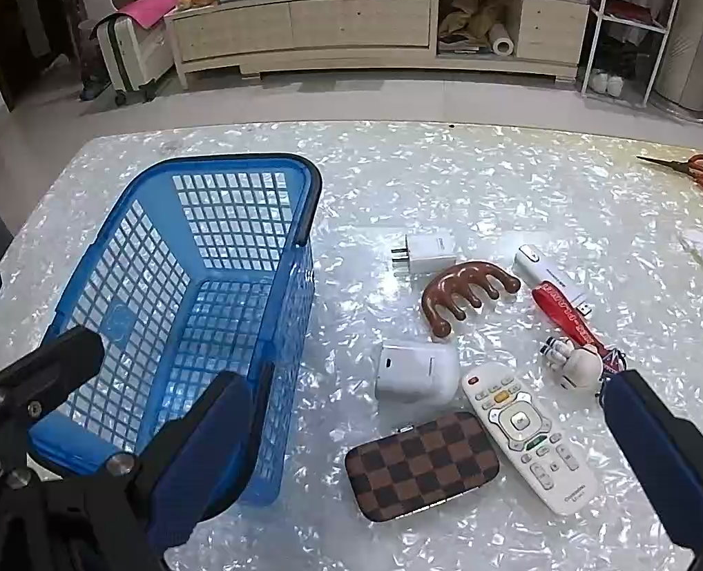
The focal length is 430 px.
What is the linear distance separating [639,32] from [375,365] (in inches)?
78.16

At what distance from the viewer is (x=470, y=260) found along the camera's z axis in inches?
16.54

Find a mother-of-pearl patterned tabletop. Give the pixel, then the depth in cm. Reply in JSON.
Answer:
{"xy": [494, 167], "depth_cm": 50.6}

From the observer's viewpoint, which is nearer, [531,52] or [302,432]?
[302,432]

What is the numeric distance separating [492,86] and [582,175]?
4.076 feet

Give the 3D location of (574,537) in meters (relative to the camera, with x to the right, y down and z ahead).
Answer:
(0.156, 0.197, 0.247)

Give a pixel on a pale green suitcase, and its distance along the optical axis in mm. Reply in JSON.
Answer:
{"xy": [130, 47], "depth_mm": 1540}

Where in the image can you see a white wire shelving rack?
(635,2)

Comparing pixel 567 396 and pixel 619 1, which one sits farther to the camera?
pixel 619 1

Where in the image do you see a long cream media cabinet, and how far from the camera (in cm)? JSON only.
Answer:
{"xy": [370, 23], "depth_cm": 143.2}

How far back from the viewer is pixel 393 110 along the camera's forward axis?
4.724ft

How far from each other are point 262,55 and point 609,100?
1495mm

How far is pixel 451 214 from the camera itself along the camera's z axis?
462mm

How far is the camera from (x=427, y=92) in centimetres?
150.1

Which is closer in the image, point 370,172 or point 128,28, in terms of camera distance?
point 370,172

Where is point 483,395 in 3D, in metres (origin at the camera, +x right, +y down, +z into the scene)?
(0.098, 0.086, 0.307)

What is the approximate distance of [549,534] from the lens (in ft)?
0.833

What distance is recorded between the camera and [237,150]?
58.6cm

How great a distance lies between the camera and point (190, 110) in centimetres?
161.5

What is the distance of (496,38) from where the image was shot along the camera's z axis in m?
1.481

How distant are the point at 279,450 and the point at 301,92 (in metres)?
1.571
